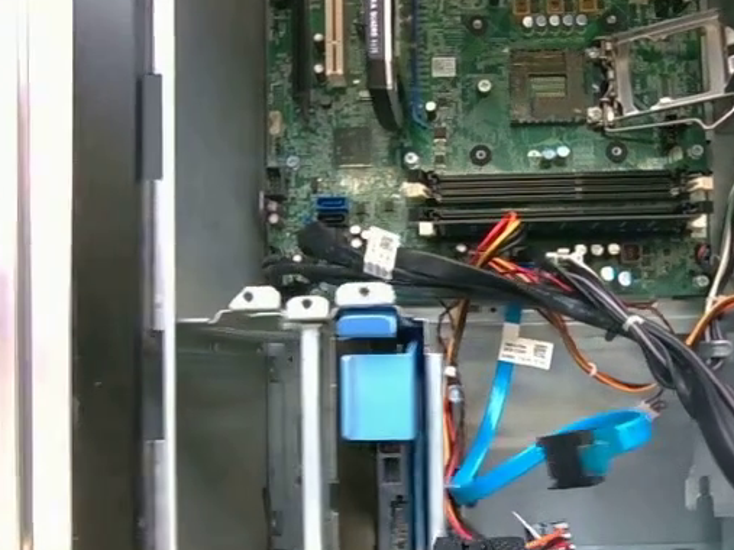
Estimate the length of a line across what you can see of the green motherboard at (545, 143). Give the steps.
Actual size ≈ 24.4 cm
Endpoints: (268, 143), (705, 143)
Size in the image = 705 − 268 = 437 px
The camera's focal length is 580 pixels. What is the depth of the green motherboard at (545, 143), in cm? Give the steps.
Distance = focal length × actual size ÷ size in the image = 580 × 24.4 ÷ 437 = 32.4 cm
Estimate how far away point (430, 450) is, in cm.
18.5
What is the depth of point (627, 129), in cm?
31.3
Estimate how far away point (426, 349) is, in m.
0.188
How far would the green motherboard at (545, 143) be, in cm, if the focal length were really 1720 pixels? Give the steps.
Distance = focal length × actual size ÷ size in the image = 1720 × 24.4 ÷ 437 = 96.0 cm
